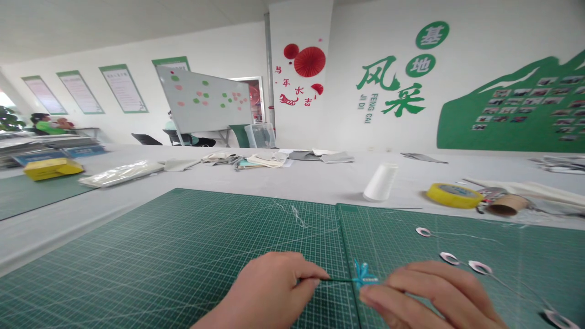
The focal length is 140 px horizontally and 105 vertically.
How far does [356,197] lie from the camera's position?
19.38 inches

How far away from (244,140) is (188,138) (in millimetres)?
1468

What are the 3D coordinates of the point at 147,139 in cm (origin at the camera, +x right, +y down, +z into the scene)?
(-213.8, -49.0, 218.8)

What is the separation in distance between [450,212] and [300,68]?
2.723 metres

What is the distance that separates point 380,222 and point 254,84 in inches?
136.57

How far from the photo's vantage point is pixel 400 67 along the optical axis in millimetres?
2186

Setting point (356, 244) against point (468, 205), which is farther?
point (468, 205)

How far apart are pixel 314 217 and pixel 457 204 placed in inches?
18.27

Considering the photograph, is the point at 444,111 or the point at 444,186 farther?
the point at 444,111

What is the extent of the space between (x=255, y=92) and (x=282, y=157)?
2912 millimetres

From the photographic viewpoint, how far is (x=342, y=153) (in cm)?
95.0

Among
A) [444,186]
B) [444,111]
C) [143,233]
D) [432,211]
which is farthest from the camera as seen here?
[444,111]

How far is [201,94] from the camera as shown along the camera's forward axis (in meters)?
2.055

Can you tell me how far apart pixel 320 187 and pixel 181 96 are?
2427 millimetres

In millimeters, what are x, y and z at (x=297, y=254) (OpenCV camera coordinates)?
(18, 166, 195)

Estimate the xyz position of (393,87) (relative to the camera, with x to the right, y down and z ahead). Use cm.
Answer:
(185.5, -173.0, 241.0)

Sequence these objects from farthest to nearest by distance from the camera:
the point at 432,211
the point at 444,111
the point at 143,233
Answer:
the point at 444,111 > the point at 432,211 > the point at 143,233

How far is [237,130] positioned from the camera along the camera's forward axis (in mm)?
2529

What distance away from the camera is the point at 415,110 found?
2.539 m

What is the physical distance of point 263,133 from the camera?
2.748 m

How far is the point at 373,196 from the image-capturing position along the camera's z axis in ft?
1.519

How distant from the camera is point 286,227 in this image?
358 mm

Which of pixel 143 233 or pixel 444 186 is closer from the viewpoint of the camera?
pixel 143 233
